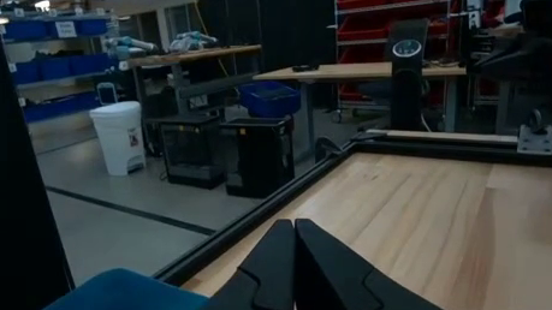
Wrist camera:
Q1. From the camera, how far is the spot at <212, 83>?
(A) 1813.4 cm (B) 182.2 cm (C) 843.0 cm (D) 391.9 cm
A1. D

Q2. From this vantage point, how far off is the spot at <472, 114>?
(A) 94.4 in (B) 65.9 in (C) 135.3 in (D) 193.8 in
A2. C

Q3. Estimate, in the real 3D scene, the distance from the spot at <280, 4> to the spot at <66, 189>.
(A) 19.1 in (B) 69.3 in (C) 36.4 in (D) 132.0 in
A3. D

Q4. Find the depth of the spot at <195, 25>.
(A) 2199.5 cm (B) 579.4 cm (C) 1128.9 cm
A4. B

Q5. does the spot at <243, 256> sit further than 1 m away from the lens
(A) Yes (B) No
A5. B

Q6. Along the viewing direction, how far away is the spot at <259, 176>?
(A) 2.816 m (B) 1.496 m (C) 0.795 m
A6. A

